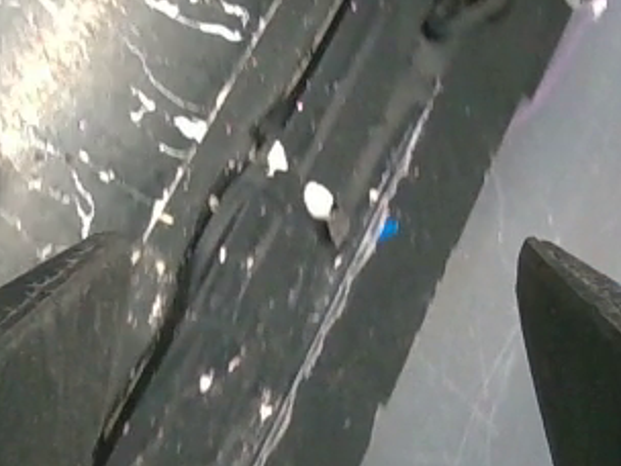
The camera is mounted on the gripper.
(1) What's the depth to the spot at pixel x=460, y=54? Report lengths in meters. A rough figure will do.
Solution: ~0.39 meters
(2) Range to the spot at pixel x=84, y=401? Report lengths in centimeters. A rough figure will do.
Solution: ~13 centimeters
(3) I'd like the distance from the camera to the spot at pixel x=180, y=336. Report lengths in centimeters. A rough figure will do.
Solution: ~33 centimeters
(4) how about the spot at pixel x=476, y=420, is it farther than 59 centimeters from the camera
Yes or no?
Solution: no
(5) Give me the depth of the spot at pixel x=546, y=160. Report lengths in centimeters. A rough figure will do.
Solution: ~44 centimeters
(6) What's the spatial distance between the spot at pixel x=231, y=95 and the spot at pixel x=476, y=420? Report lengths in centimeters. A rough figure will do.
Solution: ~22 centimeters
